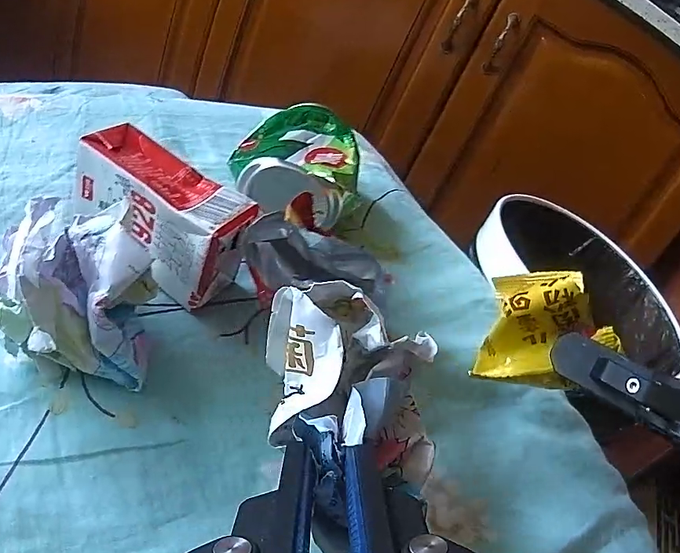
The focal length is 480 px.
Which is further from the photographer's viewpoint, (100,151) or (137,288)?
(100,151)

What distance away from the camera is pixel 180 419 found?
0.575 ft

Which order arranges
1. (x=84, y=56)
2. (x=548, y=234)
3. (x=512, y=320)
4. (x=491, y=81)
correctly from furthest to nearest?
(x=84, y=56)
(x=491, y=81)
(x=548, y=234)
(x=512, y=320)

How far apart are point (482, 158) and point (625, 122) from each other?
250 mm

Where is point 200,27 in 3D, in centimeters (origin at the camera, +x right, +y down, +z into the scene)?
(-25.1, -46.4, 81.0)

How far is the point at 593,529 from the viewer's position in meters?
0.19

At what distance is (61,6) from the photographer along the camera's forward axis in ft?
2.77

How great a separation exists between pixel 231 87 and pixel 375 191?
25.12 inches

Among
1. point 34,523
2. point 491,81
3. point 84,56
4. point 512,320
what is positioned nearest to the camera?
point 34,523

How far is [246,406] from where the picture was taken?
7.49 inches

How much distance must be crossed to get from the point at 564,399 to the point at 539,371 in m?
0.08

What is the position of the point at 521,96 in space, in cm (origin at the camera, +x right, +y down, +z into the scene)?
(28.3, -28.7, 70.8)

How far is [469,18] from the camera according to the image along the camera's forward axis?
2.201ft

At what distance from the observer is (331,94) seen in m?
0.81

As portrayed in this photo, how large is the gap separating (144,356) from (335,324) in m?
0.09

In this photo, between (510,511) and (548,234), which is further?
(548,234)

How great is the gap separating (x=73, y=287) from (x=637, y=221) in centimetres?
84.7

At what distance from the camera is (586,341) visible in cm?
17.5

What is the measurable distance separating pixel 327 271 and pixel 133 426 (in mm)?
94

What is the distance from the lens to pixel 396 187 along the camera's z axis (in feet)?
1.20

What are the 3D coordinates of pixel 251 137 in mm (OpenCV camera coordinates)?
(-55, -89, 304)

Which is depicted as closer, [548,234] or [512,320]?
[512,320]

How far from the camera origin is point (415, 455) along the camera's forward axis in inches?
4.85
